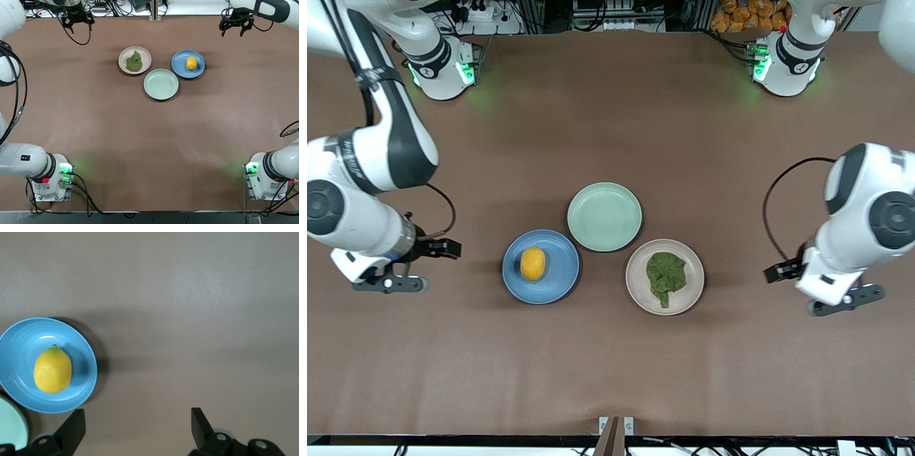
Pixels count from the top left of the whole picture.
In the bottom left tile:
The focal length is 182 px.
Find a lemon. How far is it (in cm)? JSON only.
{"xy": [52, 370], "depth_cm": 31.5}
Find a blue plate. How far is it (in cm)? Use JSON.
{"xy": [23, 339], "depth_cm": 35.3}
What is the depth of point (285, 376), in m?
0.39
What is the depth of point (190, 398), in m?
0.40
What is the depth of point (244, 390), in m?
0.39
